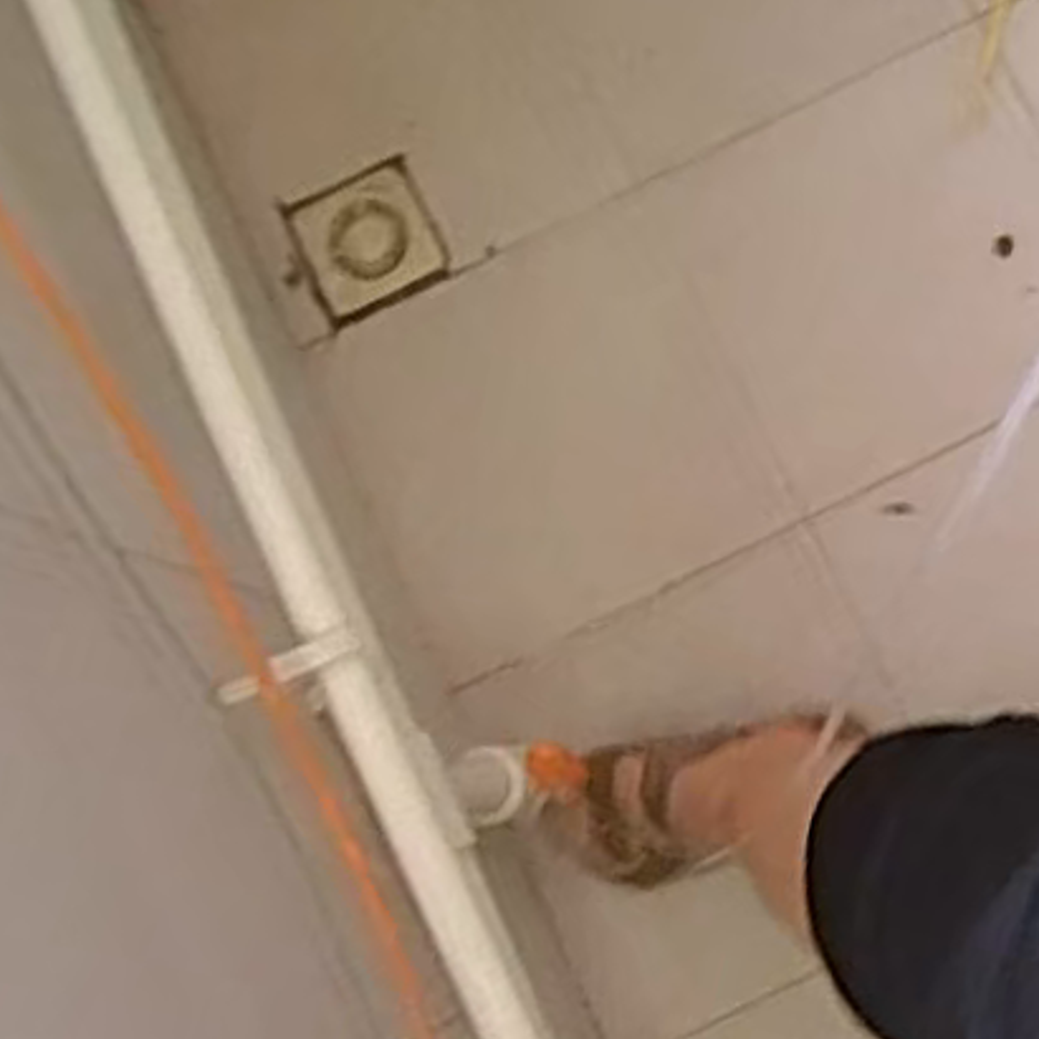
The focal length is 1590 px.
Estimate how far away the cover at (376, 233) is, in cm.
128.2
